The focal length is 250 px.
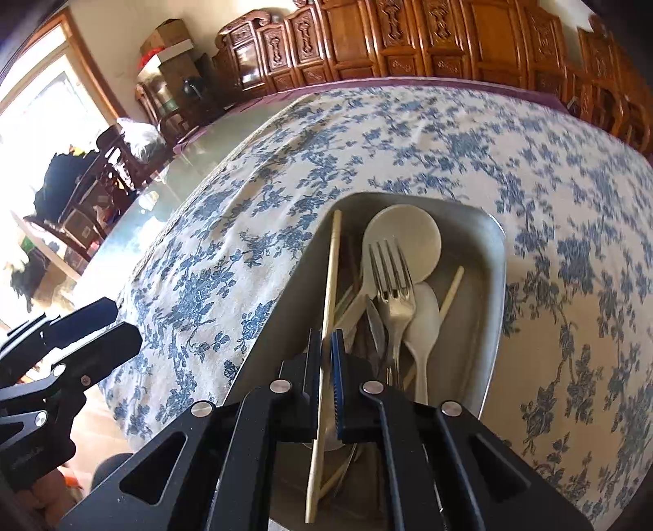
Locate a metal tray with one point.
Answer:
[496,286]

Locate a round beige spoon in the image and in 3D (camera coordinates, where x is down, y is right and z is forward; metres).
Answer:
(404,237), at (-0.026, 0.054, 0.164)

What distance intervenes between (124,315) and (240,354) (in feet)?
0.80

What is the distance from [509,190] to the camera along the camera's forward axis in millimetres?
204

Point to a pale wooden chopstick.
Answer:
(331, 266)

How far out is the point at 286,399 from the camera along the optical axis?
0.07 meters

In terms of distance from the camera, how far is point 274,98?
3.671 ft

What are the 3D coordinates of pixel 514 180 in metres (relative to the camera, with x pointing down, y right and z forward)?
(-0.108, 0.214, 0.210)

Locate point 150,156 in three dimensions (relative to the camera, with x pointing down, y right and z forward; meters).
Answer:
(-0.810, -1.185, 1.265)

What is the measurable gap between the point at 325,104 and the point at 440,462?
609mm

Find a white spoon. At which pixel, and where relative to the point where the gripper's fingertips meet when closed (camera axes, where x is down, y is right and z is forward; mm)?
(425, 323), offset (-6, 62, 20)

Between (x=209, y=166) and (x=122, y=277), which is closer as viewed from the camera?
(x=122, y=277)

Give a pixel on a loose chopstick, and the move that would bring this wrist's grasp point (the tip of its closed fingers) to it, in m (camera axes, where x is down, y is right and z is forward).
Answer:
(451, 294), offset (-0.023, 0.090, 0.036)

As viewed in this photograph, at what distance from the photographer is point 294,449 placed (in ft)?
0.46

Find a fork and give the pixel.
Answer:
(392,278)

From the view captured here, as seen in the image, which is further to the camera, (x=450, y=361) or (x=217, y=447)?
(x=450, y=361)

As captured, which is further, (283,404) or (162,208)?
(162,208)

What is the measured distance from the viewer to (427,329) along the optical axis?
0.15m

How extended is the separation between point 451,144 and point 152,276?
0.46 meters

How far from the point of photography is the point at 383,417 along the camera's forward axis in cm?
6.5

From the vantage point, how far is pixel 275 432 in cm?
6.5

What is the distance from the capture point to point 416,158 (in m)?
0.27

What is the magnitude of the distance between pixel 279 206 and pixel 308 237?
7.7 centimetres
